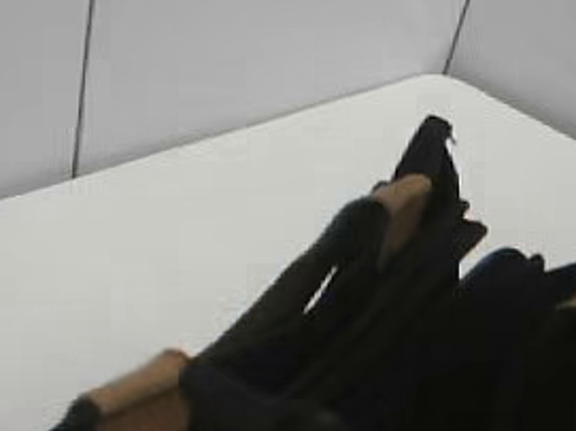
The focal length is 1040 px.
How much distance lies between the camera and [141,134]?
0.692m

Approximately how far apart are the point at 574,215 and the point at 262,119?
9.24 inches

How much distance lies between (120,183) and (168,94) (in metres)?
0.075

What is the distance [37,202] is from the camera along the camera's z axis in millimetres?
619

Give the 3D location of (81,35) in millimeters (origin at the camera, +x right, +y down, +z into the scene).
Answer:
(-119, -104, 605)

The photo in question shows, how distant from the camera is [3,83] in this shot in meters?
0.577

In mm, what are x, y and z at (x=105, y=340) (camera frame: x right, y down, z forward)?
(-92, 63, 521)

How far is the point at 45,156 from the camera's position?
0.631 m

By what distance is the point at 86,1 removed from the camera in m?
0.595

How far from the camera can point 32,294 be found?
54.2cm

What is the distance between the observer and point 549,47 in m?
0.908

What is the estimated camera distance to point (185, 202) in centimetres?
65.3

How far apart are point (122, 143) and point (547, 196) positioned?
0.306 meters

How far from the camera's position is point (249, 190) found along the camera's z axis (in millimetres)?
685

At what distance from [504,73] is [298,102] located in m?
0.229

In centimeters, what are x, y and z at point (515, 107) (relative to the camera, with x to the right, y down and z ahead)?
(20.0, -9.5, 93.9)
